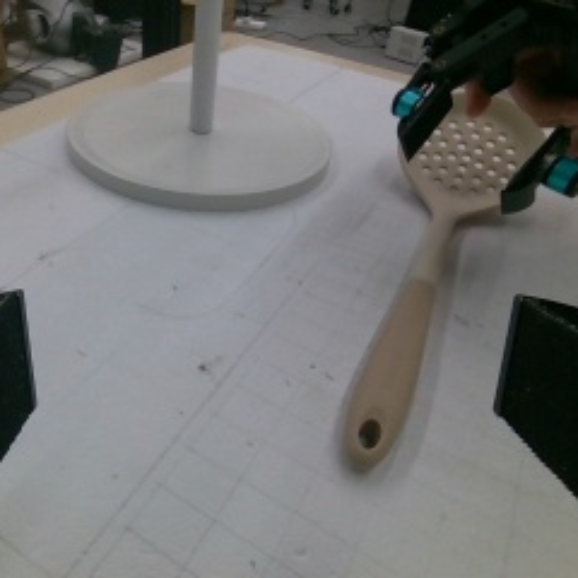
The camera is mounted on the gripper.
Give your best guess for how wide the handle at x=391, y=367 is. I need it in inches.
=> 0.9
